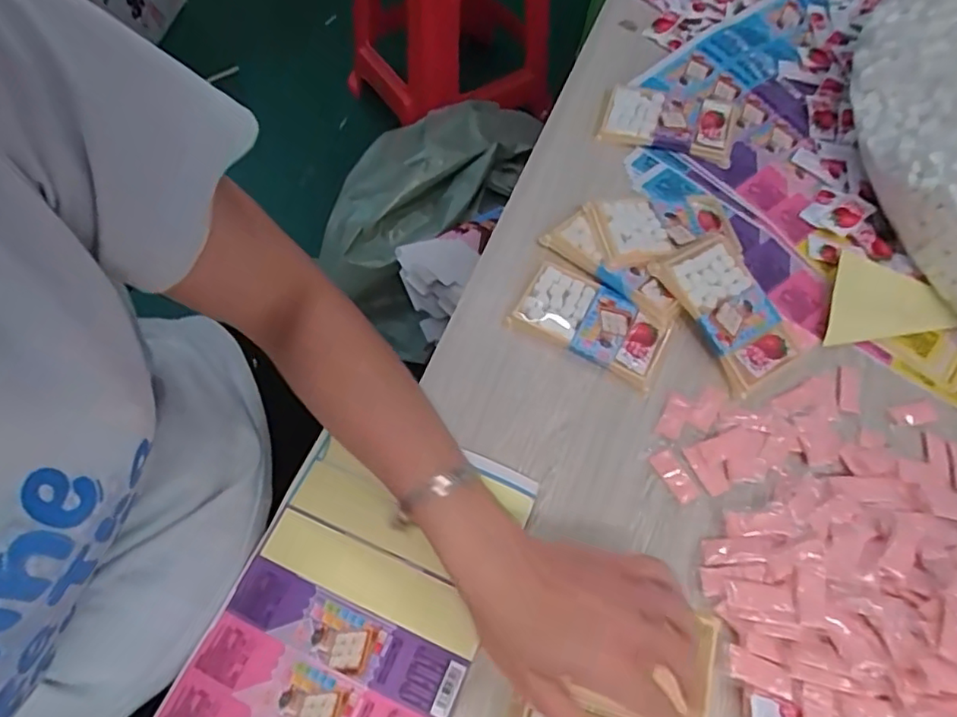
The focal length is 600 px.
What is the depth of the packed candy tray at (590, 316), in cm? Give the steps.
Endpoints: (526, 287), (660, 356)
Actual size ≈ 12.9 cm
Size in the image = sqrt((660 - 526)^2 + (356 - 287)^2) = 151 px
Distance = focal length * actual size / size in the image = 600 * 12.9 / 151 = 51.3 cm
